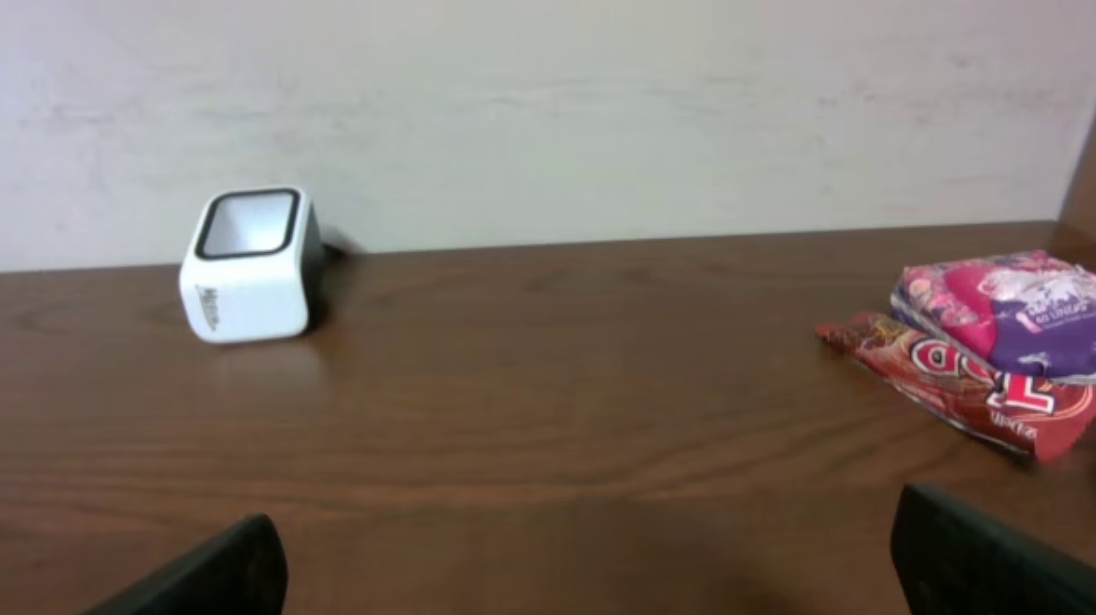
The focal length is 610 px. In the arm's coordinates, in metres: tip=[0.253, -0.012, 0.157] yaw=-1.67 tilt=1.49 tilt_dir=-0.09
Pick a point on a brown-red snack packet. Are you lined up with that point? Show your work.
Brown-red snack packet: at (1020, 410)
Going straight down, the gripper lands: below the image
Error right in the image ≈ 0.231 m
Error up in the image ≈ 0.190 m
Image right, in the arm's axes = (cos(yaw), sin(yaw)) = (cos(-1.67), sin(-1.67)) = (-0.099, -0.995)
Image up, in the arm's axes = (-sin(yaw), cos(yaw)) = (0.995, -0.099)
Move = error right × image right + error up × image up = 0.231 × (-0.099, -0.995) + 0.190 × (0.995, -0.099) = (0.166, -0.249) m
Target = tip + move = (0.253, -0.012) + (0.166, -0.249) = (0.419, -0.261) m
Distance to move = √(0.166² + (-0.249)²) = 0.299 m
Lined up (within 0.02 m)? 0.299 ≥ 0.02, so no
